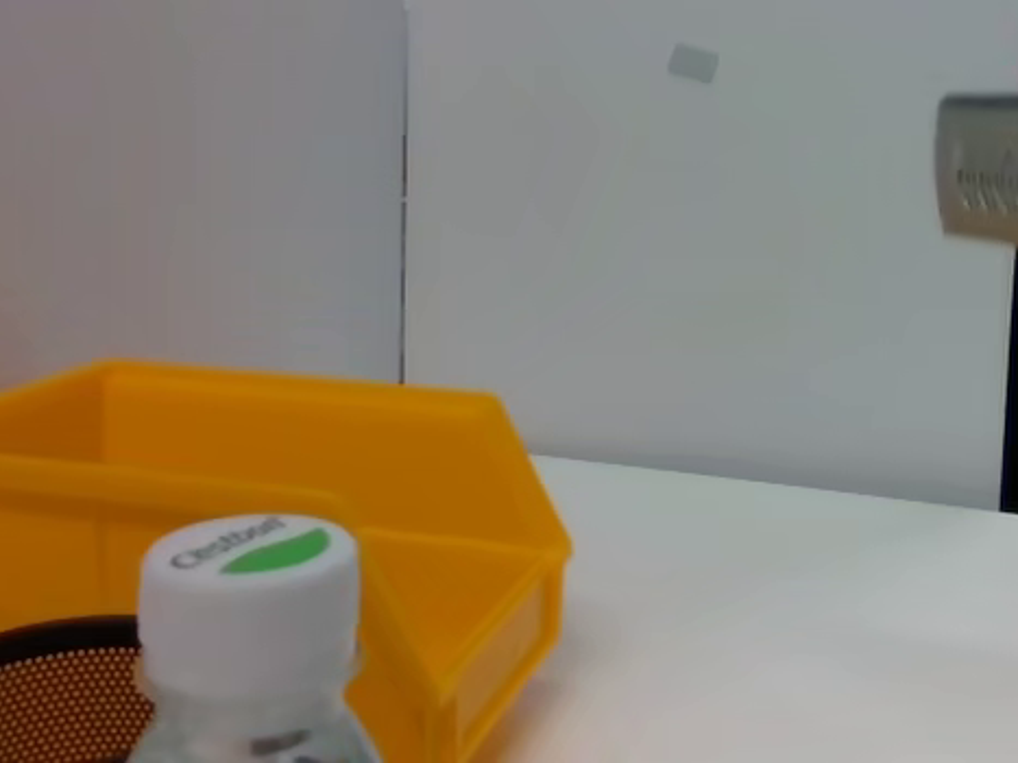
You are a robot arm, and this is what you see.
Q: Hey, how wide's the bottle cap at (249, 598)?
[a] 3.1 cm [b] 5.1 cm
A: a
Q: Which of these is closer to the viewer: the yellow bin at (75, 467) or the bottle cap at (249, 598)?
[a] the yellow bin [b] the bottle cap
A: b
